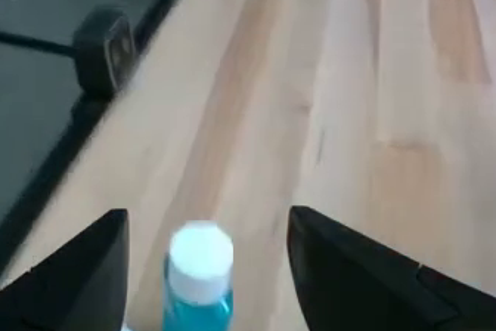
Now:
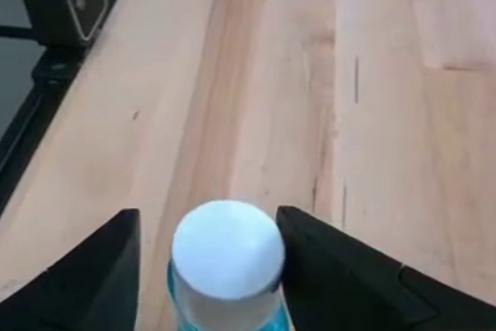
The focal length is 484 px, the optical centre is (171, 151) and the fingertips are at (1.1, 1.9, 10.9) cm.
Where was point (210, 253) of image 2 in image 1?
[193, 254]
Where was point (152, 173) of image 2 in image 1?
[156, 200]
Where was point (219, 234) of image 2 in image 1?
[199, 247]
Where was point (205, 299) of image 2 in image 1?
[187, 277]
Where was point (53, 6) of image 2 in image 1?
[96, 63]
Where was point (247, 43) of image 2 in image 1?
[241, 105]
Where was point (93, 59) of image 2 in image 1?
[119, 102]
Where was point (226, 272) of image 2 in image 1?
[199, 264]
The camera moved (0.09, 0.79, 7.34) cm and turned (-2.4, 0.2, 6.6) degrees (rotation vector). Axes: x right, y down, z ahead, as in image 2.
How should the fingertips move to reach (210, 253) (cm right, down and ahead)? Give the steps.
In image 1: (193, 254)
Lens distortion: small
With the camera's turn undone = (193, 254) rotated by (2.4, -0.2, -6.6) degrees = (202, 230)
Parallax in y = 230 - 253 = -23 px
Pixels from centre = 230 - 151 = 79 px
Depth = (focal length * move down - pixels from centre * move ahead) / parallax = (484 * 0.79 - 79 * 7.34) / (-23) = (382.36 - 579.86) / (-23) = -197.5 / (-23) = 8.6 cm
Right of the camera = (x - centre x) * depth / focal length = (210 - 171) * 8.6 / 484 = 0.7 cm
Down from the camera = (y - centre y) * depth / focal length = (253 - 151) * 8.6 / 484 = 1.8 cm
From the fingertips = (right, down, depth) - fingertips = (0.7, 1.8, 8.6) - (1.1, 1.9, 10.9) = (-0.4, -0.1, -2.3) cm
Between the fingers? yes
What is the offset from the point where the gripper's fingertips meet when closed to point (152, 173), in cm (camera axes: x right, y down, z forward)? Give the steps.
In image 1: (156, 200)
Lens distortion: small
With the camera's turn undone = (156, 200) rotated by (2.4, -0.2, -6.6) degrees = (159, 181)
Parallax in y = 181 - 173 = 8 px, too small to triangulate
Estimated depth ~ 22.3 cm
Right of the camera = (x - centre x) * depth / focal length = (152 - 171) * 22.3 / 484 = -0.9 cm
Down from the camera = (y - centre y) * depth / focal length = (173 - 151) * 22.3 / 484 = 1.0 cm
From the fingertips = (right, down, depth) - fingertips = (-0.9, 1.0, 22.3) - (1.1, 1.9, 10.9) = (-2.0, -0.9, 11.4) cm
Between the fingers? no
